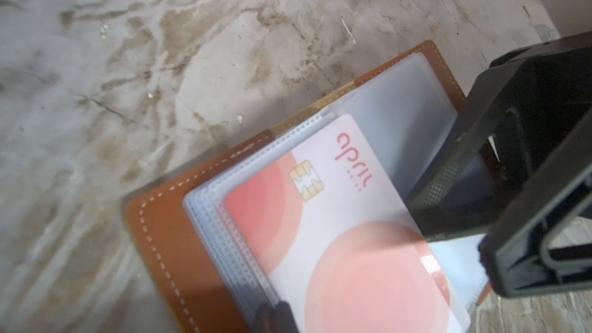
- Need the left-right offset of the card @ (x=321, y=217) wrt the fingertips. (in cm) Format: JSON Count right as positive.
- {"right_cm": 1.8}
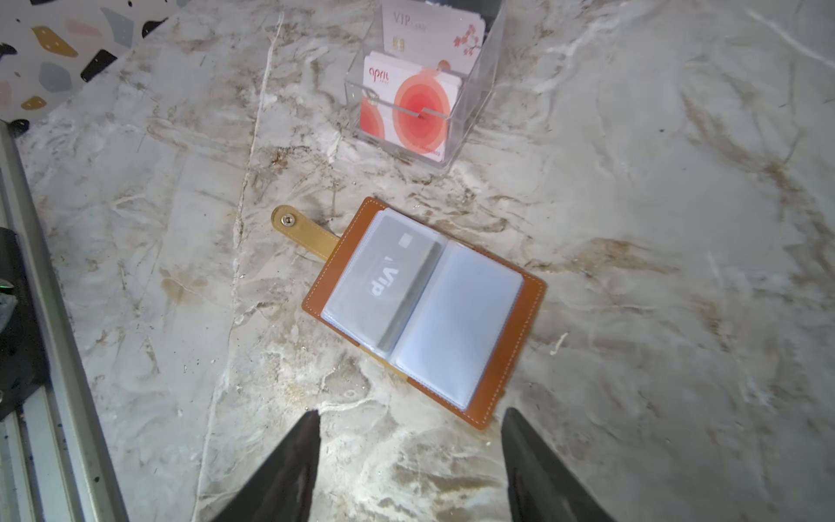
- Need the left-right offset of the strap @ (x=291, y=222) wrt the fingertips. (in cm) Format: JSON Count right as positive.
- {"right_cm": -9.4}
